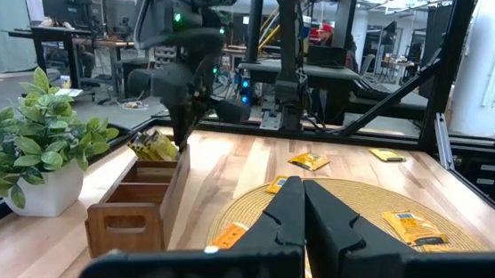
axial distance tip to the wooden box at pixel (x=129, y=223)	17.2 centimetres
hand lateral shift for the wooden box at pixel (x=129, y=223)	Left by 17.8 centimetres
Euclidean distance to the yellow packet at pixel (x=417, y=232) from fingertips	37.7 centimetres
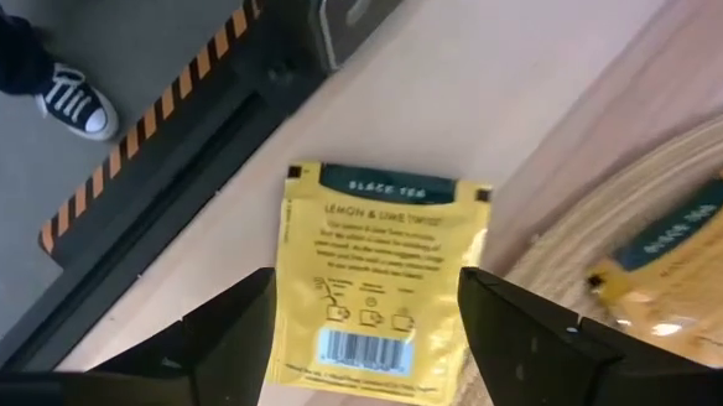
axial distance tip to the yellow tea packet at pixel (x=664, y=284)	1.6 centimetres
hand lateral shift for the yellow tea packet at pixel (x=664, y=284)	Right by 9.4 centimetres
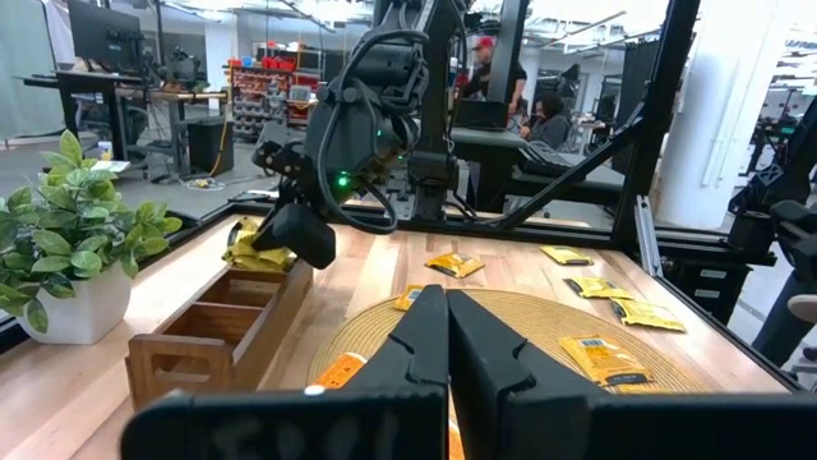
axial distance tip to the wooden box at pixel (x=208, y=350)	15.6 centimetres
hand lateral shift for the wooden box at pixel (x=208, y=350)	Left by 16.0 centimetres
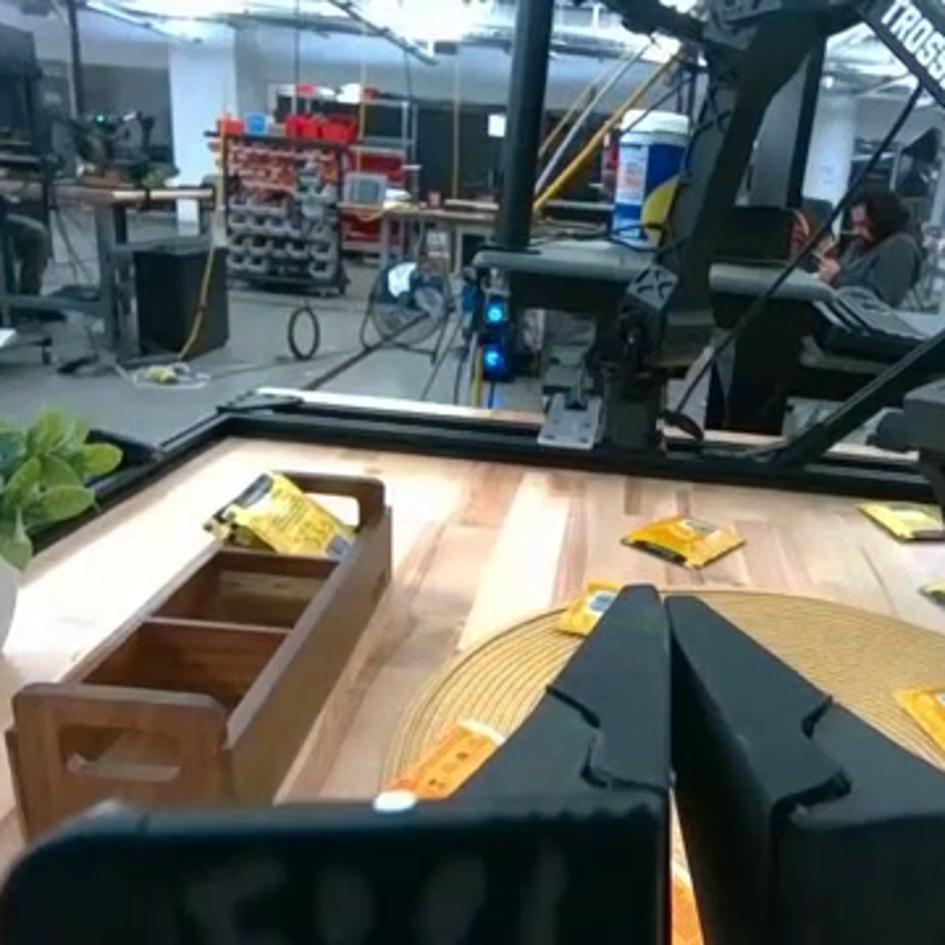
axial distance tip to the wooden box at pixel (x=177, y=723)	15.7 centimetres
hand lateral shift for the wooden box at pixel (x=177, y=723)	Left by 16.0 centimetres
